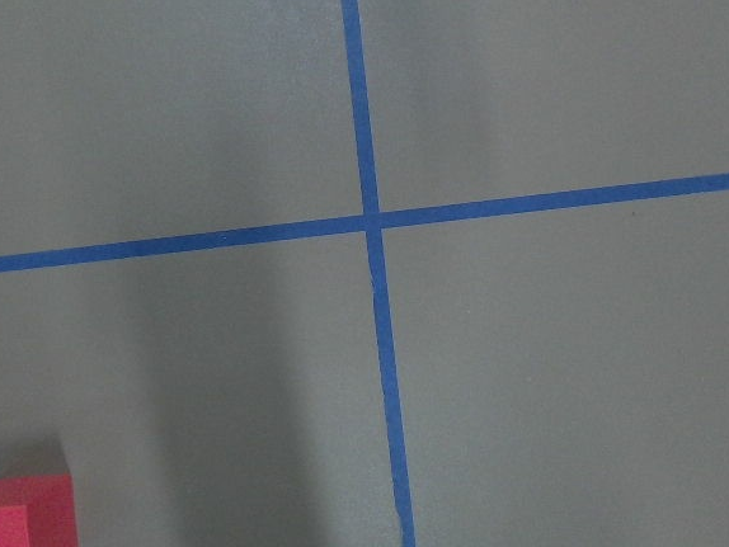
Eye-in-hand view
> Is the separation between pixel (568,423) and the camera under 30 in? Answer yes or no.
yes
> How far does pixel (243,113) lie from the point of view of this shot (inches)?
14.3 in
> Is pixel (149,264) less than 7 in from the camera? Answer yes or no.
no
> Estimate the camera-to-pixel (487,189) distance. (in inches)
14.5 in
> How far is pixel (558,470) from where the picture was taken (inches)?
14.8 in
